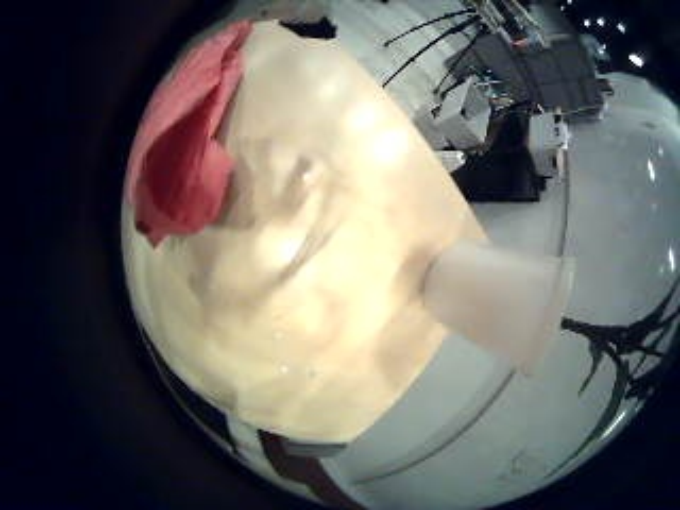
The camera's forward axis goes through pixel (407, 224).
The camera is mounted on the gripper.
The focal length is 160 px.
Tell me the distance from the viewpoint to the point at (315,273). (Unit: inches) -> 6.8 inches
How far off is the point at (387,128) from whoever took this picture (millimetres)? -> 211 millimetres
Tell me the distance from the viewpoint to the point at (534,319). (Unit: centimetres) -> 12.5 centimetres
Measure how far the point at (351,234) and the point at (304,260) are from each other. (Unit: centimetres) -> 6.6 centimetres
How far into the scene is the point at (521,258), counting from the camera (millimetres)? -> 192 millimetres
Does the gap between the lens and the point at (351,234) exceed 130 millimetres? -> yes
